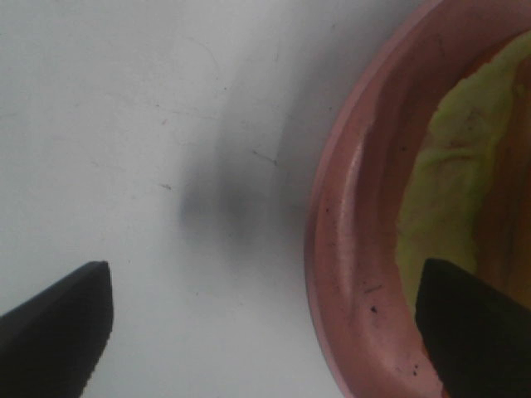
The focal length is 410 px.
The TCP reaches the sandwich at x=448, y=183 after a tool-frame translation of 65 millimeters right, 20 millimeters up and 33 millimeters forward.
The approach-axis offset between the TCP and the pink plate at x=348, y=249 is 41 millimeters.
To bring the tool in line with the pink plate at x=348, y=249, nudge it right.
